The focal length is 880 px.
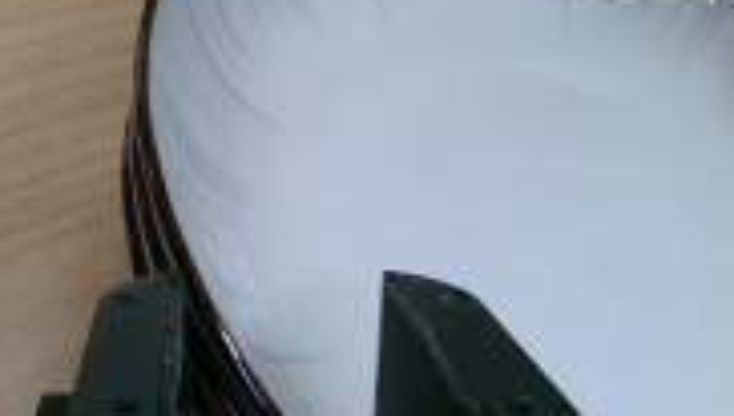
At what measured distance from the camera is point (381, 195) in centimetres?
16.8

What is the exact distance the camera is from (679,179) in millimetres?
205

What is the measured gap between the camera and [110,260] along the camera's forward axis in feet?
0.513

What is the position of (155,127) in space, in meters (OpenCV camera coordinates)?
(-0.026, -0.010, 0.105)

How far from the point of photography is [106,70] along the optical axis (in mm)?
187

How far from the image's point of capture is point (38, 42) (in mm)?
185

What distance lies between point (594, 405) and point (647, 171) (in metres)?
0.064

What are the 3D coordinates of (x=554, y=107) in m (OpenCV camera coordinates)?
(0.039, -0.021, 0.204)

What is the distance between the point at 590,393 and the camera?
16.1cm

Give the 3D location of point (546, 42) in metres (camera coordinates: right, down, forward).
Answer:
(0.038, -0.036, 0.210)

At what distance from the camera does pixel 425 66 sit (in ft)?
0.626

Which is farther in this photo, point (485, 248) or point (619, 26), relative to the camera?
point (619, 26)

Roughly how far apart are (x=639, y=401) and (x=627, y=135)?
2.62 inches

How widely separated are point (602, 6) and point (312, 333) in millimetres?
119

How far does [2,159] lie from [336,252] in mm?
68

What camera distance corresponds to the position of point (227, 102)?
0.146 meters

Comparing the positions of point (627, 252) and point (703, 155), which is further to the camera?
point (703, 155)

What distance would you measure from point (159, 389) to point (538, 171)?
0.439 feet

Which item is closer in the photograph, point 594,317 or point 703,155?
point 594,317

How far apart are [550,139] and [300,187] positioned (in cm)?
6.7

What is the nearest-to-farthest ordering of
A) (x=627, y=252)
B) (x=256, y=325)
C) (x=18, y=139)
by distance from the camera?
(x=256, y=325) → (x=18, y=139) → (x=627, y=252)

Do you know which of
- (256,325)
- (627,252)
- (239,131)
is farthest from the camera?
(627,252)

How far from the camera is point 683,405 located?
6.61 inches
